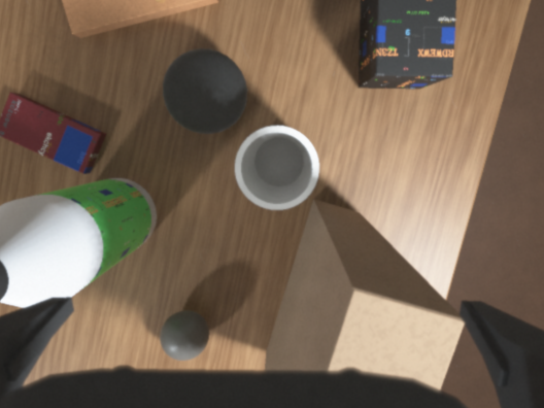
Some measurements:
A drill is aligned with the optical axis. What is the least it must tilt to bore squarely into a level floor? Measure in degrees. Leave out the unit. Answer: 9
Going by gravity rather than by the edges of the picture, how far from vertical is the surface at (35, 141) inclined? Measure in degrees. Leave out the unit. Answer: 90
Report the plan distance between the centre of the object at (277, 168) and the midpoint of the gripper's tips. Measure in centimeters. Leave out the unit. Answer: 2
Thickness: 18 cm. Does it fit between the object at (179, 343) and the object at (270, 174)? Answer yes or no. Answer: no
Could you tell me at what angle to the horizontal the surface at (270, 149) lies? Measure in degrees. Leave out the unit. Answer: 0
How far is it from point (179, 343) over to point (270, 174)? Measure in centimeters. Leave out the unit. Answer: 16
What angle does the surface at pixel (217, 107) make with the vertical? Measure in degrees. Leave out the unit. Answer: 54
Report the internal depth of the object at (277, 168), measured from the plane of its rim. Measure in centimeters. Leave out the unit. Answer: 9
